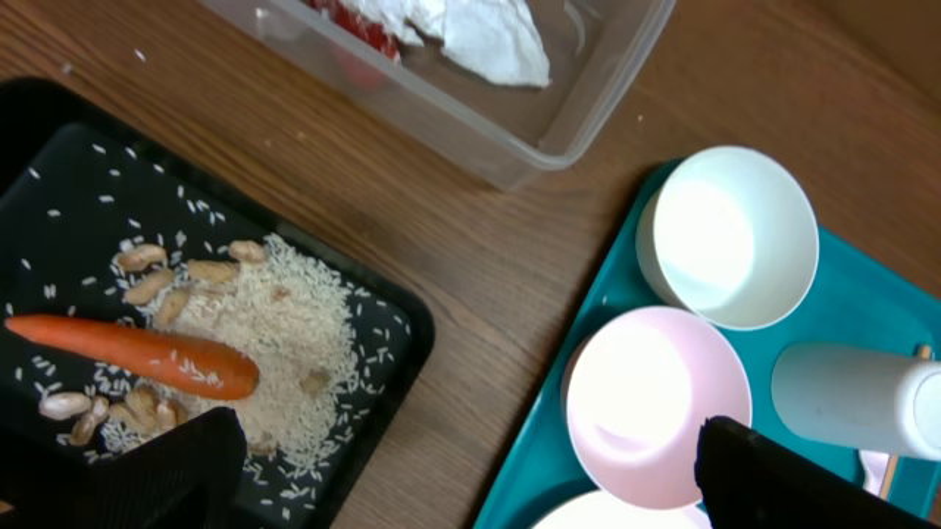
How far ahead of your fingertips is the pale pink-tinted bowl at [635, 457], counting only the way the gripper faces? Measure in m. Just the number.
0.162

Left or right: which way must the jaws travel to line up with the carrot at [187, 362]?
left

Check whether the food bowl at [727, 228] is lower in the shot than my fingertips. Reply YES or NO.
NO

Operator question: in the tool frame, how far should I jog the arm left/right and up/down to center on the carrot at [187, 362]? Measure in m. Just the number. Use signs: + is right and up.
-0.158, -0.091

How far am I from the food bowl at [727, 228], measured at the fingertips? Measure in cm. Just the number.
32.8

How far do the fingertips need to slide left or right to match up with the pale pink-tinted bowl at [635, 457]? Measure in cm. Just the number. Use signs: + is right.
11.1

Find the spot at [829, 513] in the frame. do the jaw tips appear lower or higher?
higher

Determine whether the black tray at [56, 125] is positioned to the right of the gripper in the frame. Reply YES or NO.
NO

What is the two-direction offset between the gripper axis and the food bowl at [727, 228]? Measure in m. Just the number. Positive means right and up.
0.190, -0.059

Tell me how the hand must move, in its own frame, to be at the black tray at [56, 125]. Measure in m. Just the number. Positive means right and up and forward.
-0.251, 0.023, 0.222

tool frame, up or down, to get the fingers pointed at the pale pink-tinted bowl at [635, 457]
down

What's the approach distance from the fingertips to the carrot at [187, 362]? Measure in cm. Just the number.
14.1

